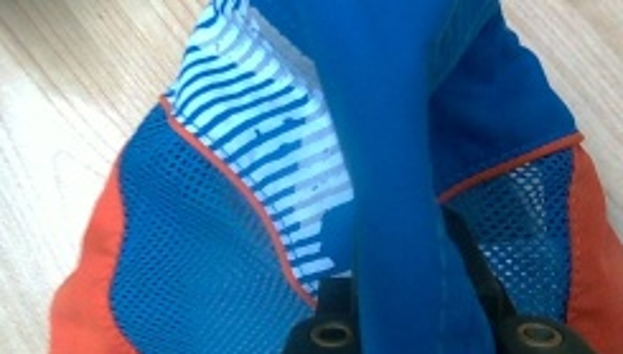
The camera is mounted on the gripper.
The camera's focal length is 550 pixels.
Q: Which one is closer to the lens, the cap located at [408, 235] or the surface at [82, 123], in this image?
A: the cap located at [408, 235]
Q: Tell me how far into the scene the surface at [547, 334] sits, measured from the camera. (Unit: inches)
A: about 2.8 inches
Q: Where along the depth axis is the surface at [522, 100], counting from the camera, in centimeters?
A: about 12.8 centimeters
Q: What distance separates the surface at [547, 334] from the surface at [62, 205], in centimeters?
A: about 14.9 centimeters
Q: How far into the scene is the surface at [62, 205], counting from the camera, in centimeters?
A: about 17.3 centimeters
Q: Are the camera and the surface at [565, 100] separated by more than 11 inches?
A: nope
